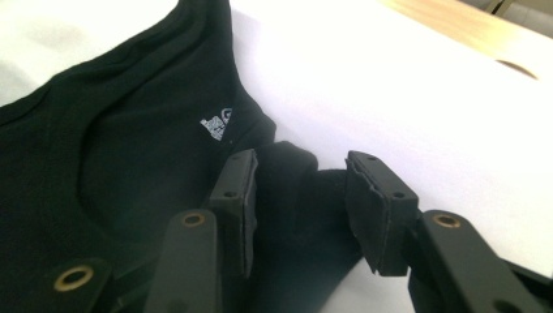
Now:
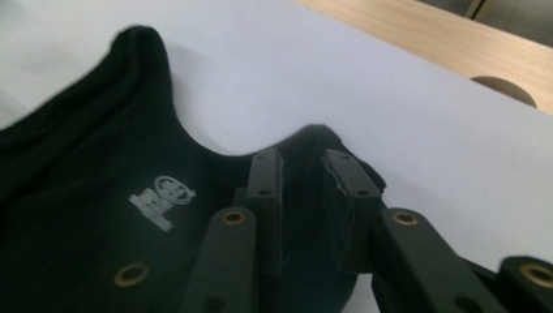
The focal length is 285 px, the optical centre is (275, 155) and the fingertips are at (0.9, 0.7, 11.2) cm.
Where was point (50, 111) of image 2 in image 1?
[126, 50]
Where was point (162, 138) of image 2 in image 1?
[222, 80]
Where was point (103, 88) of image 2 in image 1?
[171, 35]
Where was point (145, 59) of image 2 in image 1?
[209, 14]
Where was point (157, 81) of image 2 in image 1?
[219, 34]
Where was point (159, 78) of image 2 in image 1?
[221, 32]
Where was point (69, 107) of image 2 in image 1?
[143, 48]
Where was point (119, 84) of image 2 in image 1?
[185, 33]
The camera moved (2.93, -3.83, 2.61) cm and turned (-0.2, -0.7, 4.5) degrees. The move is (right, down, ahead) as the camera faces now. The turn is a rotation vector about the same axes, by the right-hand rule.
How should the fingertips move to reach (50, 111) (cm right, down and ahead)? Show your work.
Match in image 1: (126, 50)
Lens distortion: small
With the camera's turn undone = (126, 50) rotated by (0.2, 0.7, -4.5) degrees = (122, 61)
Parallax in x = 122 - 50 = 72 px
Pixels from centre = 122 - 275 = -153 px
Depth = (focal length * move right - pixels from centre * move ahead) / parallax = (285 * 2.93 - (-153) * 2.61) / 72 = (835.05 - (-399.33)) / 72 = 1234.38 / 72 = 17.1 cm
Right of the camera ≈ -13.7 cm
Down from the camera ≈ -2.7 cm
From the fingertips = (right, down, depth) - fingertips = (-13.7, -2.7, 17.1) - (0.9, 0.7, 11.2) = (-14.6, -3.4, 5.9) cm
Between the fingers? no
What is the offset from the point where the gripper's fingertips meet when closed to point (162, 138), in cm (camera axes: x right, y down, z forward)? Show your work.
Match in image 1: (222, 80)
Lens distortion: small
With the camera's turn undone = (222, 80) rotated by (0.2, 0.7, -4.5) degrees = (220, 83)
Parallax in x = 220 - 162 = 58 px
Pixels from centre = 220 - 275 = -55 px
Depth = (focal length * move right - pixels from centre * move ahead) / parallax = (285 * 2.93 - (-55) * 2.61) / 58 = (835.05 - (-143.55)) / 58 = 978.6 / 58 = 16.9 cm
Right of the camera = (x - centre x) * depth / focal length = (162 - 275) * 16.9 / 285 = -6.7 cm
Down from the camera = (y - centre y) * depth / focal length = (138 - 155) * 16.9 / 285 = -1.0 cm
From the fingertips = (right, down, depth) - fingertips = (-6.7, -1.0, 16.9) - (0.9, 0.7, 11.2) = (-7.6, -1.7, 5.7) cm
Between the fingers? no
